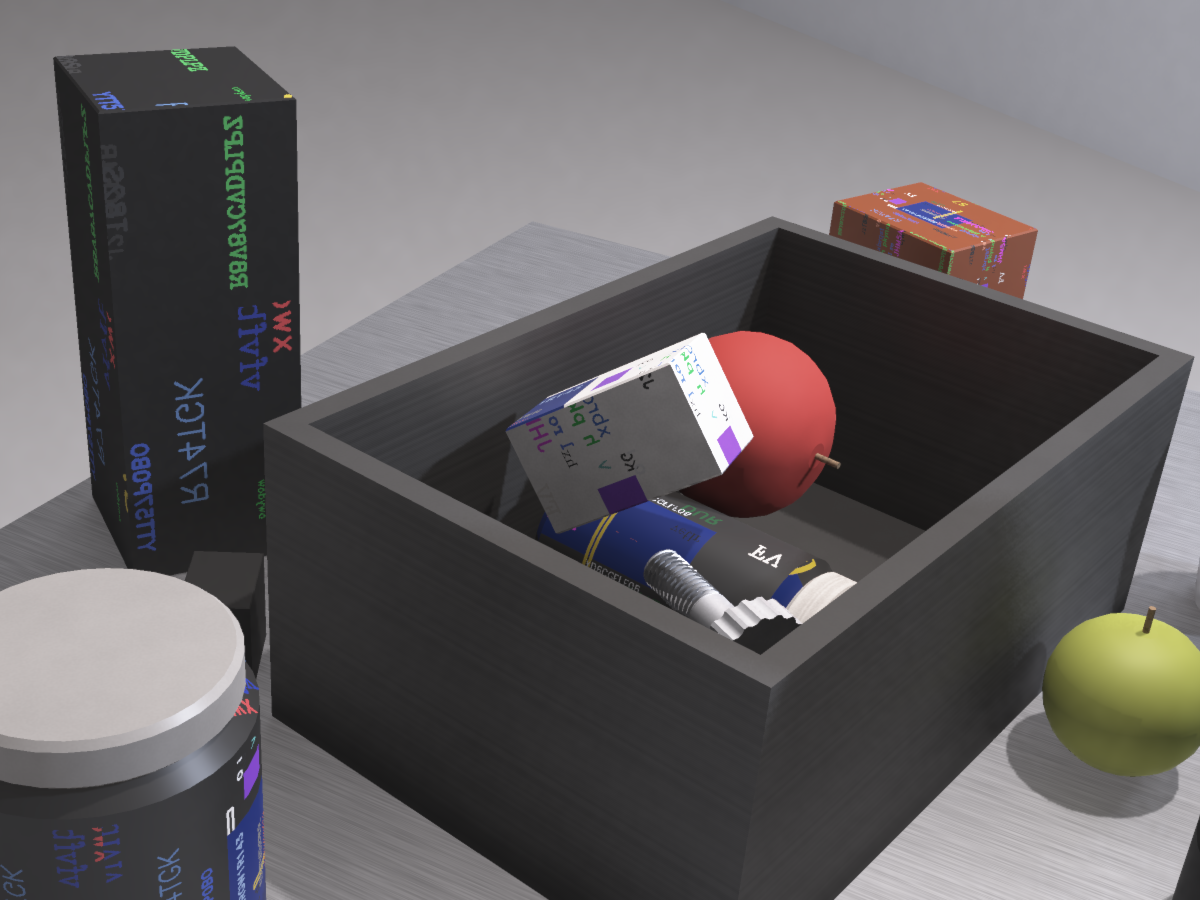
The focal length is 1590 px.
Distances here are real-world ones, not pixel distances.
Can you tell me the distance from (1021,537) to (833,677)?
12.2 centimetres

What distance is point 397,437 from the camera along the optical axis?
1.838ft

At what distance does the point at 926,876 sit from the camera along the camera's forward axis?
530 mm

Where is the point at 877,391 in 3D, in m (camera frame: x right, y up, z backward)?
(0.124, 0.026, -0.714)

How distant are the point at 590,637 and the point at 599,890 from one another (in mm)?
90

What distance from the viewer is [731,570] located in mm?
576

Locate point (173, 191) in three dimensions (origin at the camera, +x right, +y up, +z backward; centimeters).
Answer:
(-15.4, 9.4, -57.7)

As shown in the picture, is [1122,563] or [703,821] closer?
[703,821]

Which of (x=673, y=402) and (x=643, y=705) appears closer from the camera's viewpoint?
(x=643, y=705)

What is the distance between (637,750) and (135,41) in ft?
12.739

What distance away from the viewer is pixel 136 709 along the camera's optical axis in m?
0.401

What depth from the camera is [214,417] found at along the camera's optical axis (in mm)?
627

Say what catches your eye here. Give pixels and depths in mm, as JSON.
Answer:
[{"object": "box", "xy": [181, 290], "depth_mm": 596}]

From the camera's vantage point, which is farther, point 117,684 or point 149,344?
point 149,344

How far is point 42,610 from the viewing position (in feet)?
1.428

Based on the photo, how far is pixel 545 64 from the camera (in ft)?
13.406

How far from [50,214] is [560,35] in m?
1.831

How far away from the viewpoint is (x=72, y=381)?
92.70 inches
